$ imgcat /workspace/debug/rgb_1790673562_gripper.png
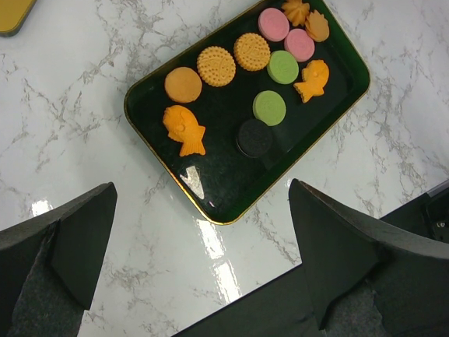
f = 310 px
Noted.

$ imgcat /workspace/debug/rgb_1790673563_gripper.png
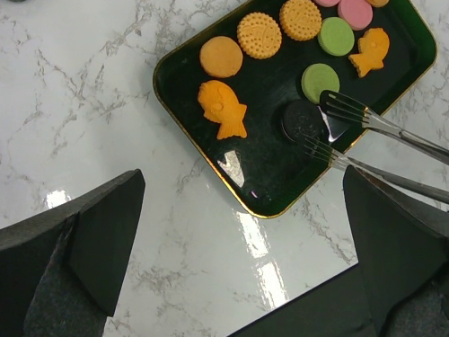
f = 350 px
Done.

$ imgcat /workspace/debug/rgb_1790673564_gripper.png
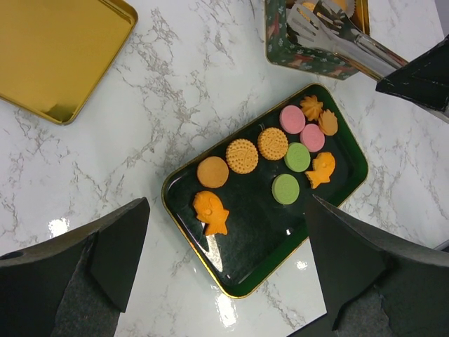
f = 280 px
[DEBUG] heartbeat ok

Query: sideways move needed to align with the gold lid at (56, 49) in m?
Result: Left 0.194 meters.
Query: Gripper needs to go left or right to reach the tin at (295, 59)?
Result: Right.
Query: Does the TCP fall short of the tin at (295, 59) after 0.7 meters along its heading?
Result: No.
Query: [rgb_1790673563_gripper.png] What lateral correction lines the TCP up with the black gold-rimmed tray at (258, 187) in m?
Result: Right 0.015 meters.
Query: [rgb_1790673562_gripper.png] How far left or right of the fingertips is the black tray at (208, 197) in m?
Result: Right 0.006 meters.
